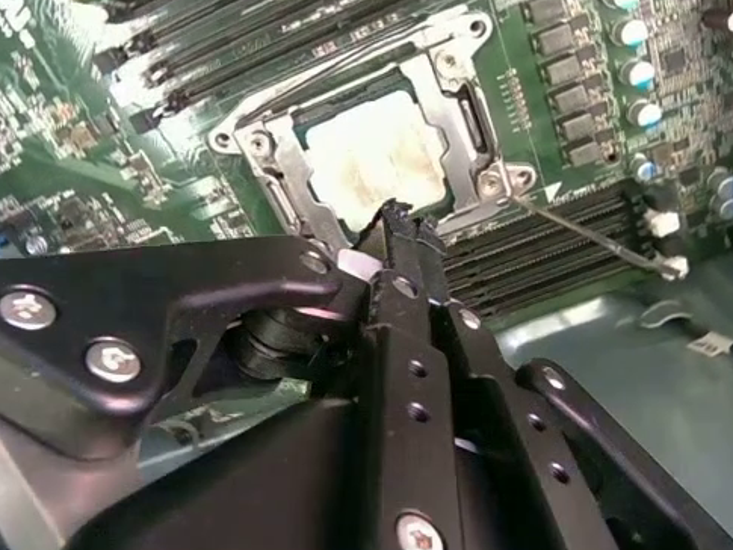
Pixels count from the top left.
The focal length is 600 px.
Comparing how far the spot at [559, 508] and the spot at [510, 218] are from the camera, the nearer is the spot at [559, 508].
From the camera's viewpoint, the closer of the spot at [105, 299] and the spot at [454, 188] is the spot at [105, 299].
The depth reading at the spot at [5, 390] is 2.5 in.
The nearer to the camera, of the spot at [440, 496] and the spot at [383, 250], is the spot at [440, 496].
